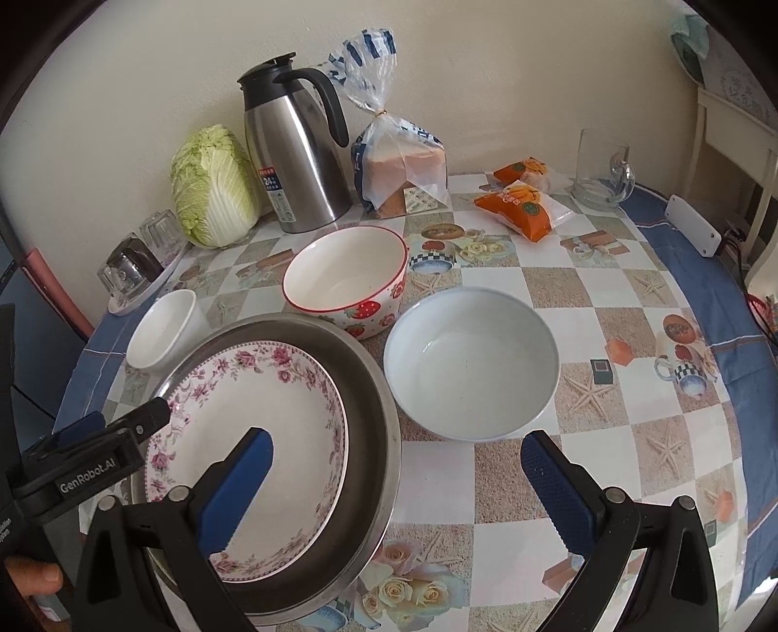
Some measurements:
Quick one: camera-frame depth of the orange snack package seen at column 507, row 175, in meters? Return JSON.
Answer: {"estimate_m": 0.383}
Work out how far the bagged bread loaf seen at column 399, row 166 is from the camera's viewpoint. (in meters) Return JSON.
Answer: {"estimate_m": 0.321}
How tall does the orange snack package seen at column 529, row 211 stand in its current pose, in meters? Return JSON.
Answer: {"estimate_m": 0.042}
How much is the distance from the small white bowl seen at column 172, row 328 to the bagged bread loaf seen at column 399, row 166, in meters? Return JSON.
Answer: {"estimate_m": 0.360}
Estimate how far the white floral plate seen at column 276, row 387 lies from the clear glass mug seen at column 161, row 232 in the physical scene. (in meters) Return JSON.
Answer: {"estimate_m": 0.552}
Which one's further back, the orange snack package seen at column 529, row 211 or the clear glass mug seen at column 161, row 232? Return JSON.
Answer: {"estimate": "clear glass mug"}
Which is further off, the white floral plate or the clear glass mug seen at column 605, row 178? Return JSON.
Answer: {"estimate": "clear glass mug"}
